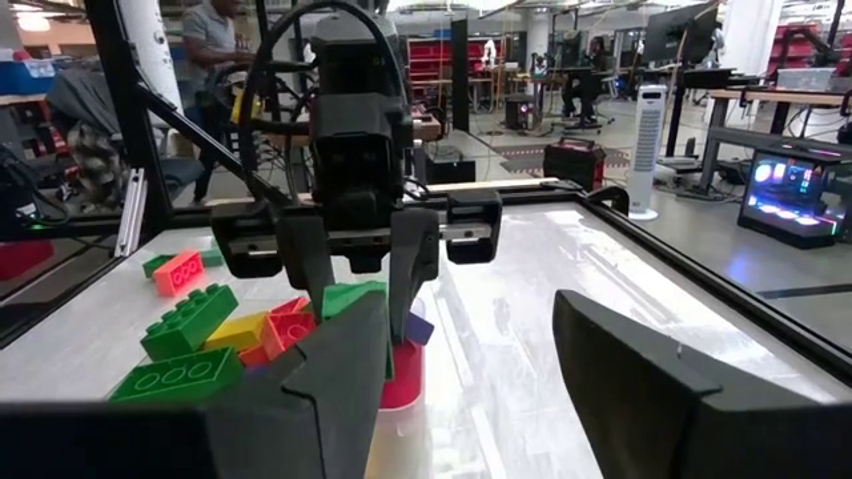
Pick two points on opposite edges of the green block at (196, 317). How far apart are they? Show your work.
Physical size: about 7.1 cm
Edge pixels: (151, 356), (230, 290)
Size in the image = sqrt((230 - 151)^2 + (356 - 290)^2) = 103 px
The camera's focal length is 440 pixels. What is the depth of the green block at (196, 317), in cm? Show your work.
Distance from the camera = focal length * physical size / size in the image = 440 * 7.1 / 103 = 30.3 cm
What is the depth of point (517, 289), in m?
0.493
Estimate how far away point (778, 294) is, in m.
2.018
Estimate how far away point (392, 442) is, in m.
0.294
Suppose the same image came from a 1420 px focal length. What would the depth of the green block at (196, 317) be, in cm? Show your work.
Distance from the camera = focal length * physical size / size in the image = 1420 * 7.1 / 103 = 97.9 cm
